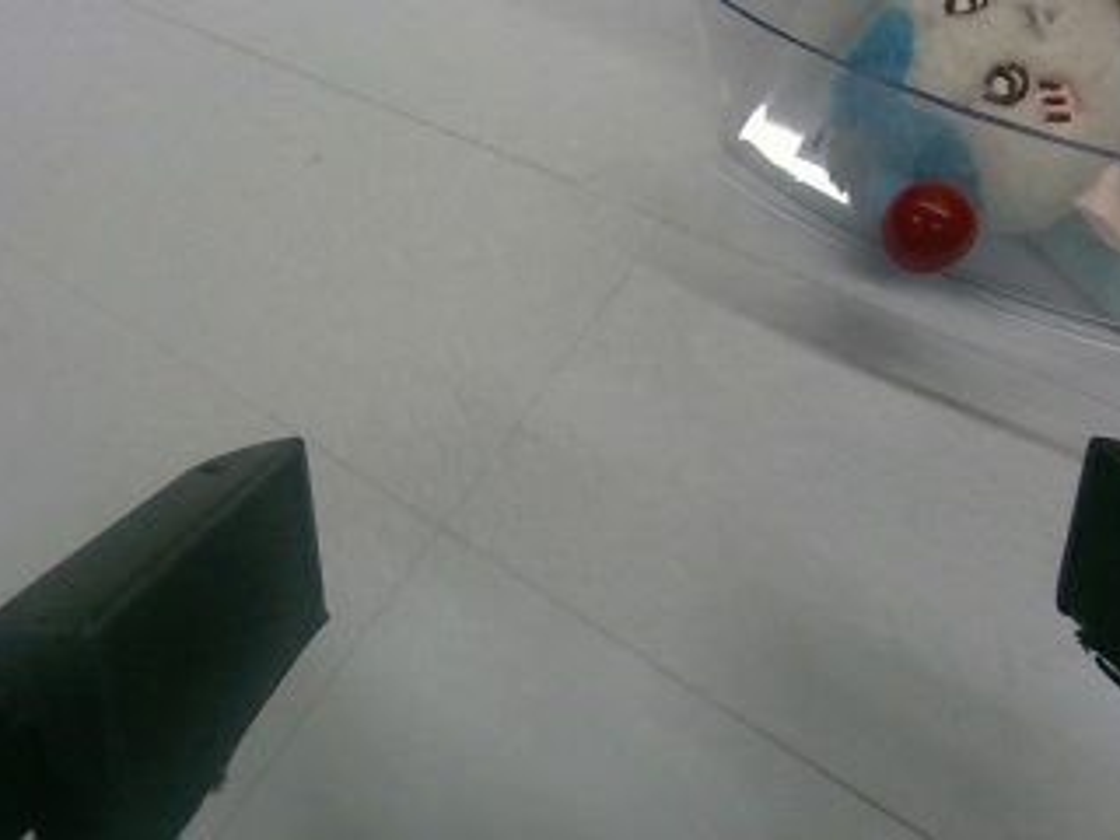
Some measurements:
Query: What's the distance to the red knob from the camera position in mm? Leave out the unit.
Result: 138
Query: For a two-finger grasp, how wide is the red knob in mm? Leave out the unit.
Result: 16
